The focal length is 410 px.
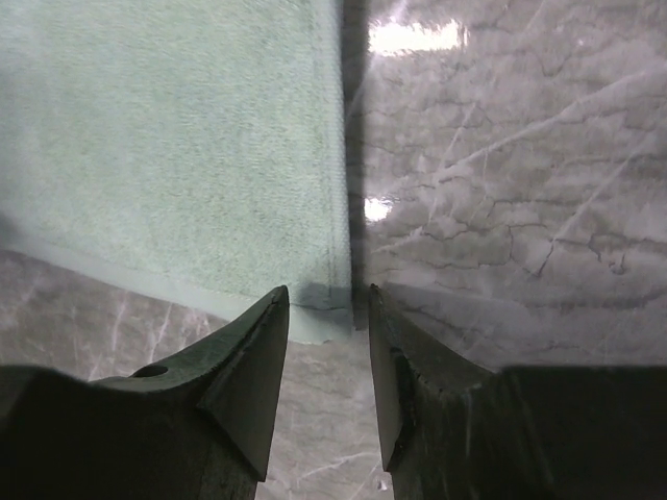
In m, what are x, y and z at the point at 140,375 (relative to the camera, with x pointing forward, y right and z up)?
(0.073, -0.036, -0.023)

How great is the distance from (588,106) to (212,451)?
4.65 inches

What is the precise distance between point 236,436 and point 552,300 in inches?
3.89

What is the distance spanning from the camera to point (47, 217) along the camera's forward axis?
222 millimetres

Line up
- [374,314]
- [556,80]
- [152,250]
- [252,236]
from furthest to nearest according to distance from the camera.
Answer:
[152,250] → [252,236] → [374,314] → [556,80]

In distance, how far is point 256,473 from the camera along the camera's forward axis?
0.099 metres

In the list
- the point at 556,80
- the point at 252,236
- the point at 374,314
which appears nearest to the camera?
the point at 556,80

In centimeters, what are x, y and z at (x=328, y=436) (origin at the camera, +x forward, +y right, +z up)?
(18.6, -0.6, -8.6)

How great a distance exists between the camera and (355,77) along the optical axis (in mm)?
131

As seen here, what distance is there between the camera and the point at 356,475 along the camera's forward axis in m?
0.186

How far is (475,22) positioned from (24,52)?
204 mm

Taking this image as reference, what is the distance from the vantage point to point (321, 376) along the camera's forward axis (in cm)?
17.6

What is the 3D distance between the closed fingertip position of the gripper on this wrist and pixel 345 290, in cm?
0.9

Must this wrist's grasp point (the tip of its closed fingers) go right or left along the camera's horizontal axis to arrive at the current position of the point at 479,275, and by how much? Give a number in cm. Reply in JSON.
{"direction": "right", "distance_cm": 5.0}

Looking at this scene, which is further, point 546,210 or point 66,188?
point 66,188

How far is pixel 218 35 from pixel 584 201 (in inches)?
5.16

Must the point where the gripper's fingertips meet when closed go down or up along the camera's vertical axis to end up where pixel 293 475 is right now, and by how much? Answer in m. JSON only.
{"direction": "down", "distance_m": 0.097}

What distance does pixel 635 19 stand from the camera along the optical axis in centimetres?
9.7

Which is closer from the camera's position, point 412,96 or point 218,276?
point 412,96

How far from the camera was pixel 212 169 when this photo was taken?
16.4 cm

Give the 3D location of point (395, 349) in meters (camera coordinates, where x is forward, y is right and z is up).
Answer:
(0.089, 0.012, -0.022)

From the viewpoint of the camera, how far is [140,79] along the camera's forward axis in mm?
166

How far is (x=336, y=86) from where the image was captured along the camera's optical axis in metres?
0.130

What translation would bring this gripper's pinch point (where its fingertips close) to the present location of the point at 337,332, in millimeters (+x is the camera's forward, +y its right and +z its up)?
(14, 4, -15)

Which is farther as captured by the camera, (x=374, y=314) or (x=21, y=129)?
(x=21, y=129)

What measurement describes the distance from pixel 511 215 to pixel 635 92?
0.043 metres

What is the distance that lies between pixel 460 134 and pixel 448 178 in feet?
0.044
